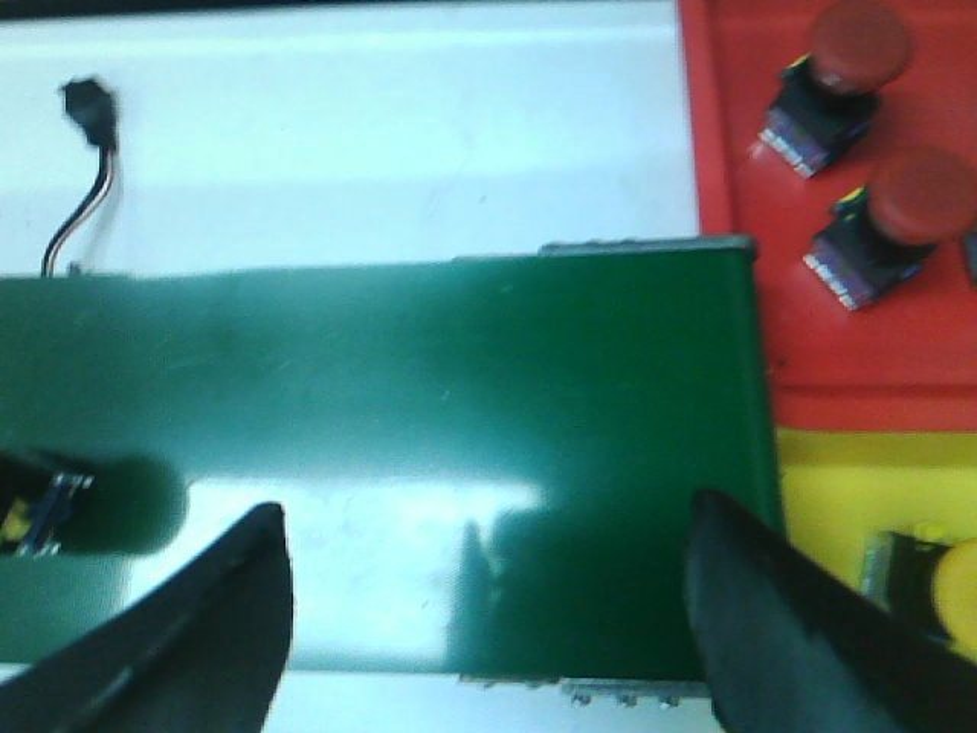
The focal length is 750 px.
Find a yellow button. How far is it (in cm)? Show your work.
Position in the image: (954, 581)
Opposite edges: (954, 545), (954, 639)
Size in pixels = 639 - 545 = 94 px
True size ≈ 2.8 cm
Depth = focal length * true size / size in pixels = 750 * 2.8 / 94 = 22.3 cm
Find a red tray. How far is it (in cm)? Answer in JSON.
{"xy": [890, 365], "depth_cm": 32.3}
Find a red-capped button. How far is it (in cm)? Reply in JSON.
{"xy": [860, 38], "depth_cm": 28.5}
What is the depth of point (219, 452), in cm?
27.0
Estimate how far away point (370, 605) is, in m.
0.254
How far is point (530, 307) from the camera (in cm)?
27.5
